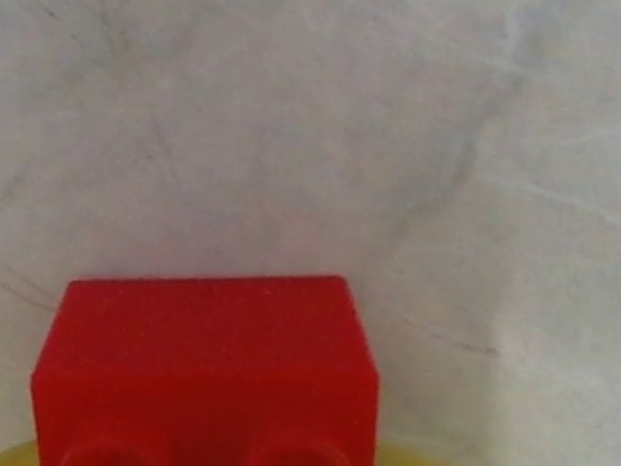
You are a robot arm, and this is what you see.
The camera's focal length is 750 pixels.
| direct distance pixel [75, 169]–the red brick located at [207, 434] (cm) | 3 |
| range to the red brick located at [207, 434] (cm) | 7 |
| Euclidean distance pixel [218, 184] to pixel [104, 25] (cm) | 2 |
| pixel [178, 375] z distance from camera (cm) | 7 |
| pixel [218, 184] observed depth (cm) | 8 |
